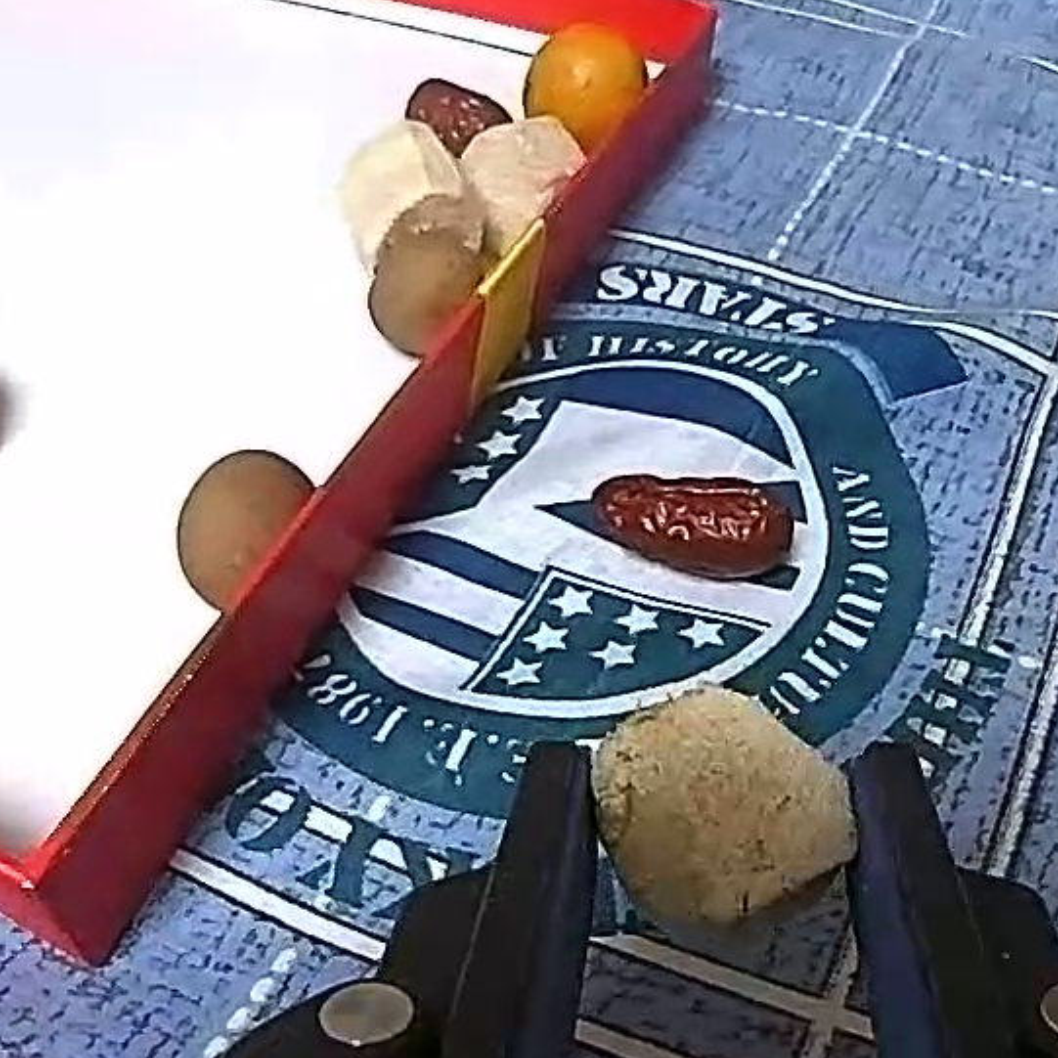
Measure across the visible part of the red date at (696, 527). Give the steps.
Real size ≈ 3.3 cm
Edges: (592, 525), (794, 530)
Size in pixels = √((794 − 592)² + (530 − 525)²) = 202 px
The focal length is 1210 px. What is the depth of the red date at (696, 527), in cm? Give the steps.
Distance from the camera = focal length × real size ÷ size in pixels = 1210 × 3.3 ÷ 202 = 19.8 cm
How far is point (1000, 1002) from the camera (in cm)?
8.0
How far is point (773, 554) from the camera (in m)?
0.20
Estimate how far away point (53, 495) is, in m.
0.19
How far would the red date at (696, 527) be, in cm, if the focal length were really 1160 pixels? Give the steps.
Distance from the camera = focal length × real size ÷ size in pixels = 1160 × 3.3 ÷ 202 = 19.0 cm
